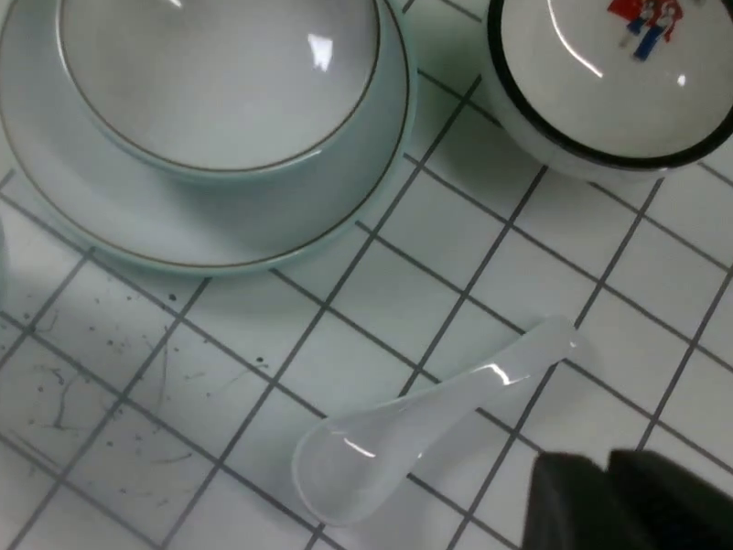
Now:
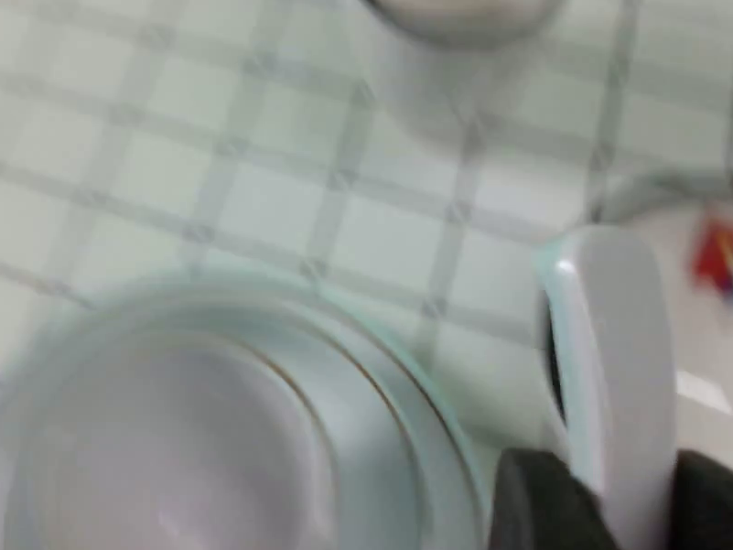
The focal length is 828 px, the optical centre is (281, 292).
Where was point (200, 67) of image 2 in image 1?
out of view
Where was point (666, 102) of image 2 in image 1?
out of view
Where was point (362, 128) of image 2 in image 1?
out of view
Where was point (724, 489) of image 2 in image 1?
on the gripper
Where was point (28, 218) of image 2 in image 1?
out of view
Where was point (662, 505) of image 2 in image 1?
on the gripper
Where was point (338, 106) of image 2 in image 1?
out of view
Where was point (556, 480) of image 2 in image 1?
on the gripper
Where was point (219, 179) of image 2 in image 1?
out of view
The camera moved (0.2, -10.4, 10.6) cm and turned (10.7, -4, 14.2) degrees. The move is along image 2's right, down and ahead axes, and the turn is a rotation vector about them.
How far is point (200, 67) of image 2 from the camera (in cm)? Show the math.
Same point in image 1: out of view, so can't triangulate
Estimated depth: about 40.4 cm
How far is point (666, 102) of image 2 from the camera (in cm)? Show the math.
Same point in image 1: out of view, so can't triangulate
Estimated depth: about 38.8 cm
